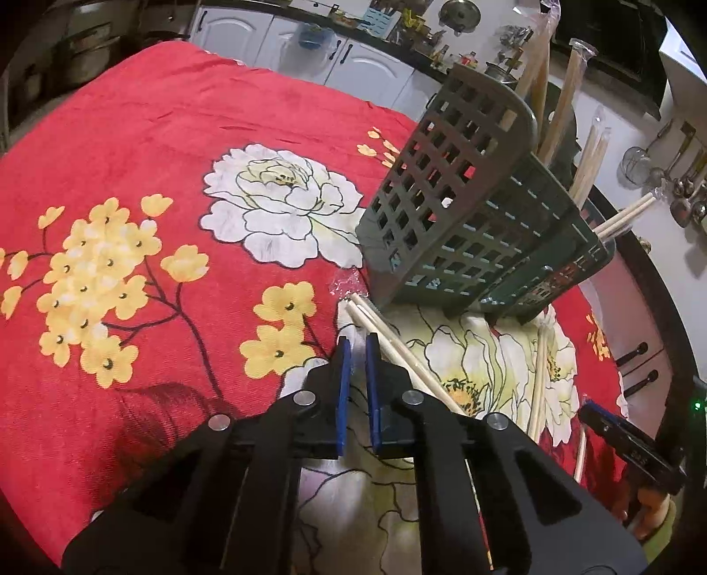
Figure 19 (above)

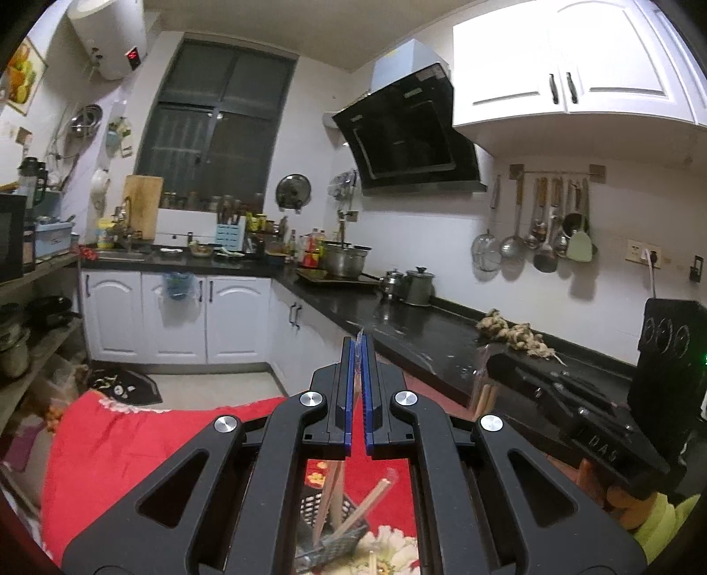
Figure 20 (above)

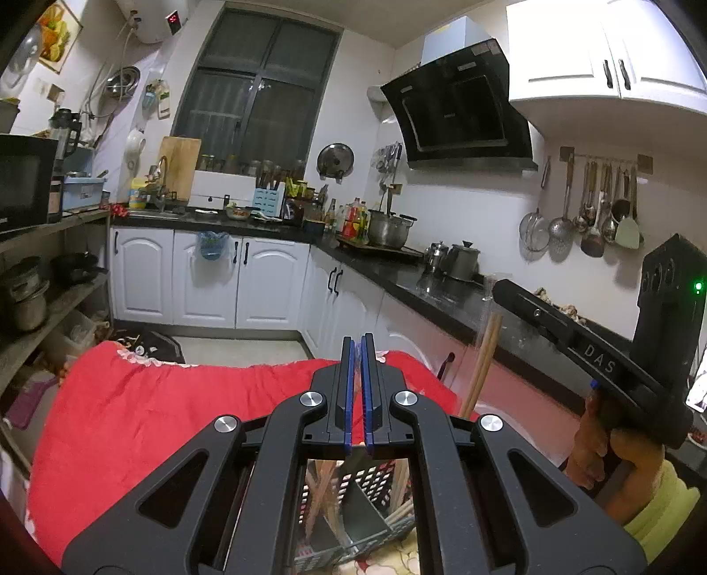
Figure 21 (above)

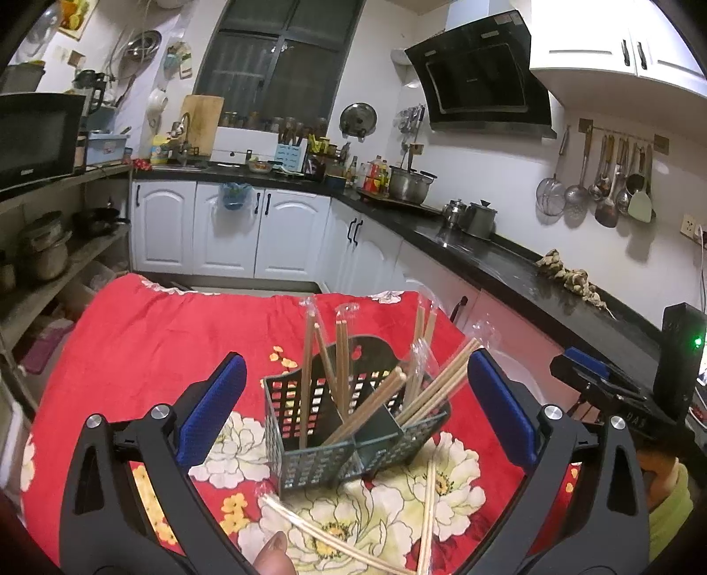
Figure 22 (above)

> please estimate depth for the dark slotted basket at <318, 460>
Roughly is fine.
about 19 cm
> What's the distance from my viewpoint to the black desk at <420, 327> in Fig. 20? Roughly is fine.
about 90 cm
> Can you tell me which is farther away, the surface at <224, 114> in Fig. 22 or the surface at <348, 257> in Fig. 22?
the surface at <224, 114> in Fig. 22
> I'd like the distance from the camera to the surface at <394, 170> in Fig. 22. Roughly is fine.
about 134 cm
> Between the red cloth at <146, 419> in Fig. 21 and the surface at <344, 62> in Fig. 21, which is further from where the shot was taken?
the surface at <344, 62> in Fig. 21
